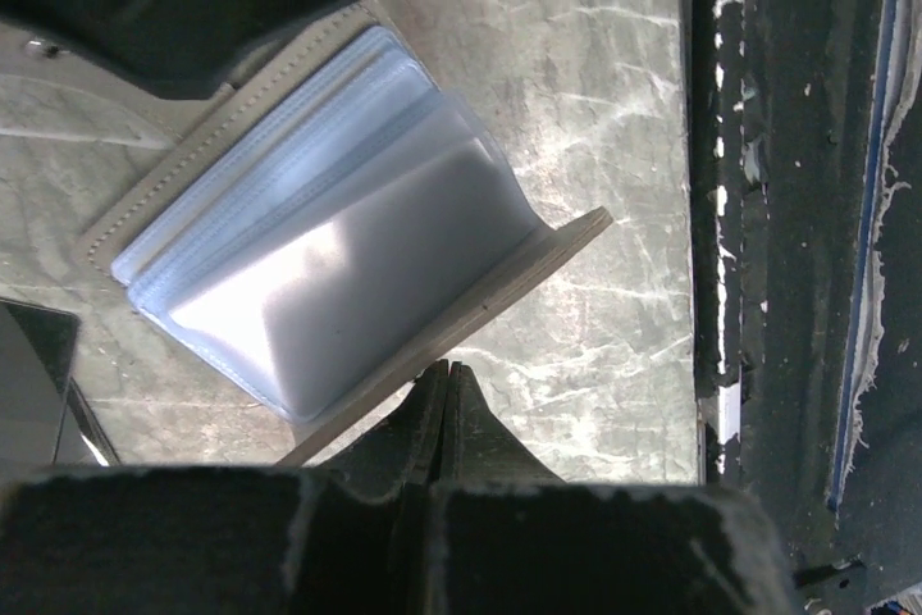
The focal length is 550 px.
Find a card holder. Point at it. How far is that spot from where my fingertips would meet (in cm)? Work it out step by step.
Where the fingertips would meet: at (452, 375), depth ≈ 14.9 cm
Card holder: at (375, 41), depth ≈ 14.3 cm
Forward = object depth - fingertip depth = 14.3 - 14.9 = -0.6 cm
Right of the fingertips ≈ -2.0 cm
Down from the fingertips ≈ -8.7 cm
Straight-line distance = √(forward² + right² + down²) = √((-0.6)² + (-2.0)² + (-8.7)²) = 8.9 cm
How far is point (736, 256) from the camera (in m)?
0.20
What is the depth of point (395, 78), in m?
0.14
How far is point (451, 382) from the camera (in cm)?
12.6
